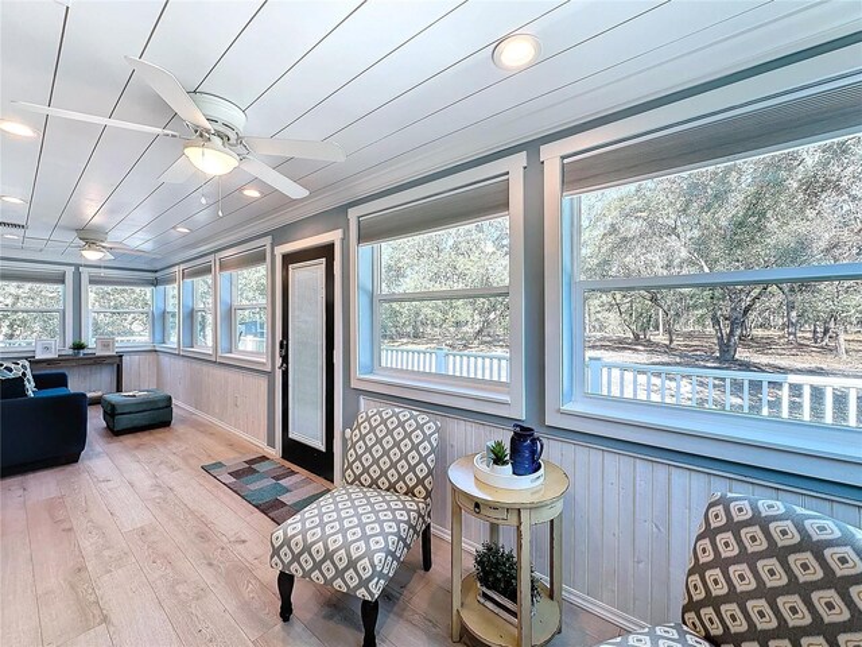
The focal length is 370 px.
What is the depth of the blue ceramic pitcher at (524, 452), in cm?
150.4
